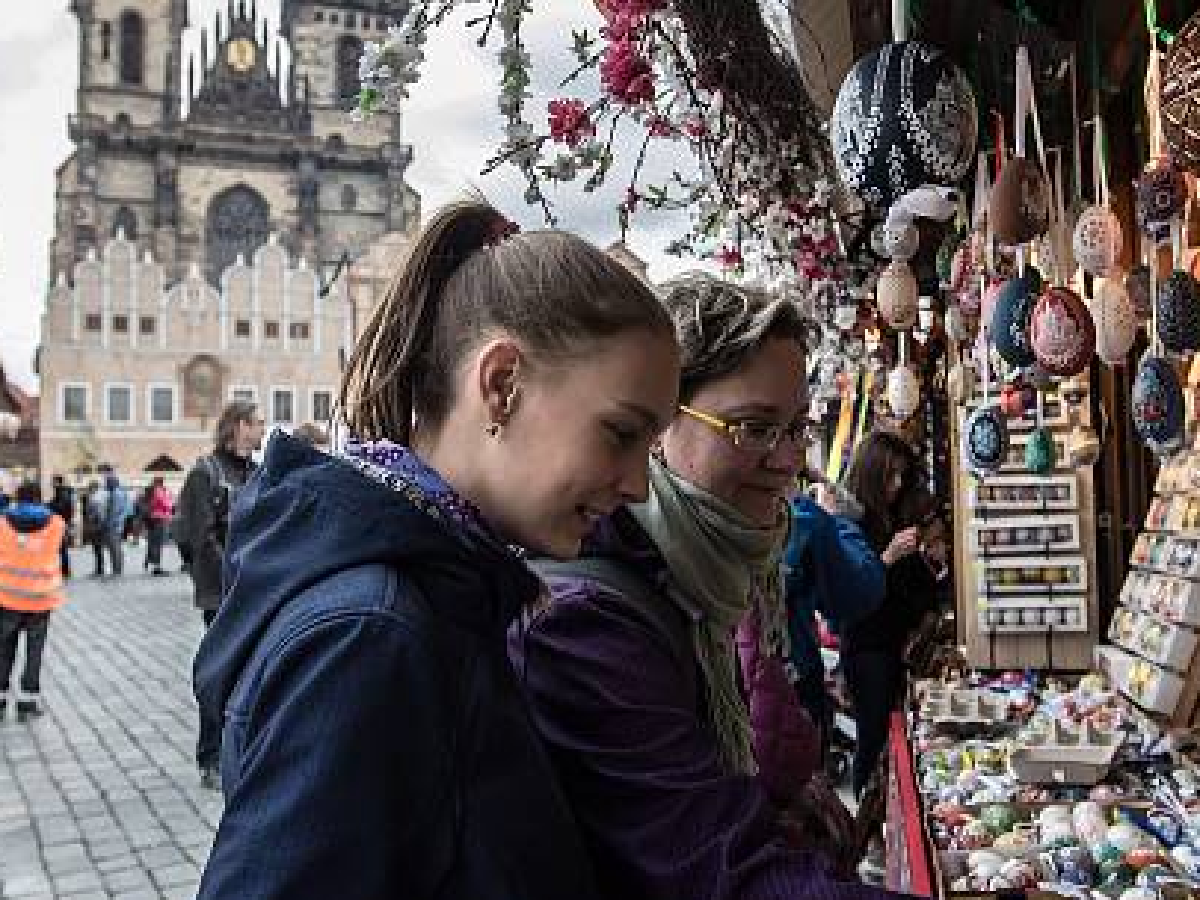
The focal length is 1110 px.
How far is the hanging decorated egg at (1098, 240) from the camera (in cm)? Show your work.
Edge pixels: (1098, 203), (1098, 278)
True size ≈ 18.4 cm
Size in pixels = 278 − 203 = 75 px
Depth = focal length × true size / size in pixels = 1110 × 18.4 / 75 = 272.3 cm
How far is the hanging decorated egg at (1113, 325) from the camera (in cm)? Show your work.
Edge pixels: (1106, 276), (1123, 365)
True size ≈ 22.9 cm
Size in pixels = √((1123 − 1106)² + (365 − 276)²) = 91 px
Depth = focal length × true size / size in pixels = 1110 × 22.9 / 91 = 279.3 cm
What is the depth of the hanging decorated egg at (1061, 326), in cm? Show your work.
Edge pixels: (1060, 287), (1060, 377)
True size ≈ 21.9 cm
Size in pixels = 377 − 287 = 90 px
Depth = focal length × true size / size in pixels = 1110 × 21.9 / 90 = 270.1 cm
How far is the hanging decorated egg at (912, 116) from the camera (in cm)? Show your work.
Edge pixels: (882, 43), (882, 213)
True size ≈ 30.1 cm
Size in pixels = 213 − 43 = 170 px
Depth = focal length × true size / size in pixels = 1110 × 30.1 / 170 = 196.5 cm
